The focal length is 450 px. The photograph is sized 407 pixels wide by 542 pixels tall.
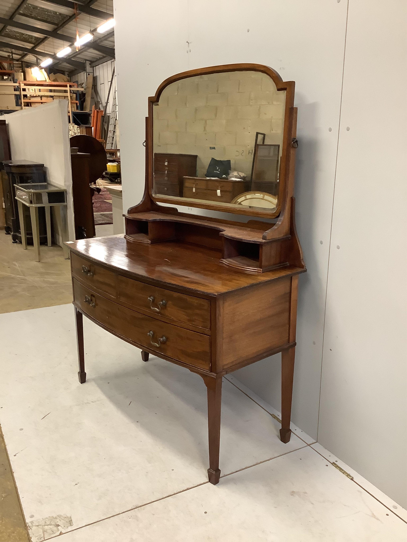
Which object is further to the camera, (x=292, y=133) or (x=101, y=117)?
(x=101, y=117)

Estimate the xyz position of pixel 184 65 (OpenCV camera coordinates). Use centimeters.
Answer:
(-11, -116, 255)

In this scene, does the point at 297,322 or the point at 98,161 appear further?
the point at 98,161

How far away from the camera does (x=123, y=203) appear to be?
3.47m

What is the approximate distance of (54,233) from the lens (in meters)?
6.09

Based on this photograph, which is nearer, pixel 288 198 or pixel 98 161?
pixel 288 198

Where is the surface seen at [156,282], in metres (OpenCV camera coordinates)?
(-0.18, 0.04, 1.75)

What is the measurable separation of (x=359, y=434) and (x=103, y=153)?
513cm

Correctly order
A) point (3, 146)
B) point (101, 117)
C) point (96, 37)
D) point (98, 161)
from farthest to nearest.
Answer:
point (101, 117), point (96, 37), point (3, 146), point (98, 161)

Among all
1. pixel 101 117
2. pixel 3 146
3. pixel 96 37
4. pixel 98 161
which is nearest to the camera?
pixel 98 161

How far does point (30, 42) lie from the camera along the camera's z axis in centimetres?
1575

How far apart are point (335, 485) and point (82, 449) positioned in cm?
109

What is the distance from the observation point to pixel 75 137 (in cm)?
609

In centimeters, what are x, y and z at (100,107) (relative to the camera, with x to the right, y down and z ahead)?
(-372, -589, 1634)

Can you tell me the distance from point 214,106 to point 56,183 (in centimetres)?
390

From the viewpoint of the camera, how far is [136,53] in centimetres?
296

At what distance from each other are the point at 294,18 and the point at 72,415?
2.09m

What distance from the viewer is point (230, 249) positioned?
195 cm

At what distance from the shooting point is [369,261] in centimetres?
168

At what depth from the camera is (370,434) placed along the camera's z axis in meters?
1.77

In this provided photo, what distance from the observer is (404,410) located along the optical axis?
1626 mm

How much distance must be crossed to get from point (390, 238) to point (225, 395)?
1.29m

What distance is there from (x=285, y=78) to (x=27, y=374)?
213 centimetres
